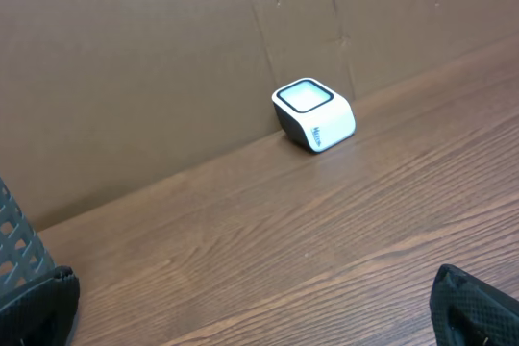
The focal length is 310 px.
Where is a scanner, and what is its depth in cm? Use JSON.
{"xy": [312, 114], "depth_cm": 48.7}
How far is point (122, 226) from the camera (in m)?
0.524
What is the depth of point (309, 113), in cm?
48.8
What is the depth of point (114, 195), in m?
0.650
